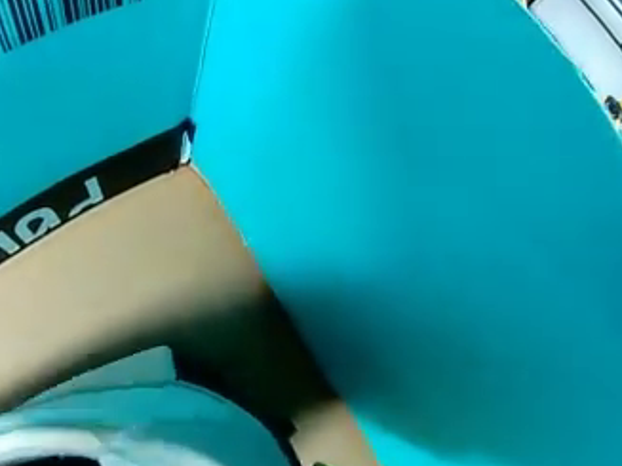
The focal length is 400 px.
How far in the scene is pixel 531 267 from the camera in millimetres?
62

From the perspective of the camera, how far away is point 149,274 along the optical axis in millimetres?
160

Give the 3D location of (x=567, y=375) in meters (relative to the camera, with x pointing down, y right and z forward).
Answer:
(0.024, 0.050, 0.062)

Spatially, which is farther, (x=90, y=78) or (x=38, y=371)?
(x=38, y=371)

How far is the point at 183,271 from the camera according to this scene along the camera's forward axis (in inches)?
6.51

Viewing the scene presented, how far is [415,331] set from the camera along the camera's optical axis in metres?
0.100

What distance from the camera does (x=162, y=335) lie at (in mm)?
153

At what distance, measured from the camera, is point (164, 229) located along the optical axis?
0.555 ft

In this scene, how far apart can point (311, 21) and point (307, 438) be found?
154 mm

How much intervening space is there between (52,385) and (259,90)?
13.8cm

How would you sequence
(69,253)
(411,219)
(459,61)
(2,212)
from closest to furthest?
(459,61)
(411,219)
(2,212)
(69,253)

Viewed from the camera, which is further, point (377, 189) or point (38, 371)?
point (38, 371)

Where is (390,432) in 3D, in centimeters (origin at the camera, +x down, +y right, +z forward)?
(7.6, 3.2, 13.8)

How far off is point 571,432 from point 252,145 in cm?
11.9

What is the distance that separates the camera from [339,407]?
0.164 m

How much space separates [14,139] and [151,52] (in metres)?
0.048

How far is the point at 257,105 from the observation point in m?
0.112

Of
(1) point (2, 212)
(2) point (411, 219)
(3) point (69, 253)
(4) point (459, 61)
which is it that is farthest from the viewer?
(3) point (69, 253)

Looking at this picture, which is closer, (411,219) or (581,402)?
(581,402)

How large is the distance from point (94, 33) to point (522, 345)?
12.1 cm

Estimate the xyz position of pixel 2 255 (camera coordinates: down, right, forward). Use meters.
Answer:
(0.002, -0.131, 0.135)

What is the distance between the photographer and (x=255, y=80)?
106mm

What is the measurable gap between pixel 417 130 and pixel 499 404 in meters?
0.064
